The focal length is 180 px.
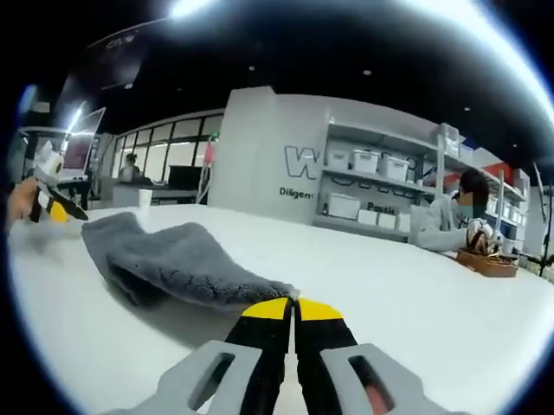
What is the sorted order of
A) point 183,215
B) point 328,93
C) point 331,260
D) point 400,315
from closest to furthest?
point 400,315, point 331,260, point 183,215, point 328,93

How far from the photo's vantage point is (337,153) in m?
2.036

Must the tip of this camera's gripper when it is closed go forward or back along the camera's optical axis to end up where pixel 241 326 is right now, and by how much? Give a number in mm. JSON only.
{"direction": "back", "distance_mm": 53}

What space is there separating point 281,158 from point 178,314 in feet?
8.685

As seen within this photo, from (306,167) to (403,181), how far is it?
1360 millimetres

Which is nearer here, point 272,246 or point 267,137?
point 272,246

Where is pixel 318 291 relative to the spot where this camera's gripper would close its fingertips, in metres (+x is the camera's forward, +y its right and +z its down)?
(0.150, 0.040, 0.069)

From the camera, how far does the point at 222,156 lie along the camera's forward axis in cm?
268.6

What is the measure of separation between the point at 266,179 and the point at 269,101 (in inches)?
50.69

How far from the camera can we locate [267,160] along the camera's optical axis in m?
2.654

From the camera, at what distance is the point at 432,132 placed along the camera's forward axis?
1903mm

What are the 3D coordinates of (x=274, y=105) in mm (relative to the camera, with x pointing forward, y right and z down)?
(2540, -185, -1744)

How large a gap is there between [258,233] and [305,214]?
2.029m

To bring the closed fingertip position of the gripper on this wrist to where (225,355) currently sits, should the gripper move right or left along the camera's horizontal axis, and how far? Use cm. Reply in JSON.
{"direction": "left", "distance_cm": 3.6}

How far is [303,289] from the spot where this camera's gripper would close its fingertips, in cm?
16.8

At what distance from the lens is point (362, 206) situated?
8.033 feet

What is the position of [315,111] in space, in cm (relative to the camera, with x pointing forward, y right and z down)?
(246.1, 44.3, -158.4)

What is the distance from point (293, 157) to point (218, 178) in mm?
1206

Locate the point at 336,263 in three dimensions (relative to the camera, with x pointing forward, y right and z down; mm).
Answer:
(431, 123, 118)

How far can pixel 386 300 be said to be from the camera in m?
0.259

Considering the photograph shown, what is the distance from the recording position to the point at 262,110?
99.58 inches

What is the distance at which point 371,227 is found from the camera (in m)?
1.978

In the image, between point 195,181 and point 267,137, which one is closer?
point 267,137

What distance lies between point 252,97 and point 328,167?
184.1 cm

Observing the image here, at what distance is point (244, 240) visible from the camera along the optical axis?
501mm

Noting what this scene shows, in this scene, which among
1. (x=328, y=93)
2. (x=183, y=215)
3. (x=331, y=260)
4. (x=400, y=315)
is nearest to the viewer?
(x=400, y=315)
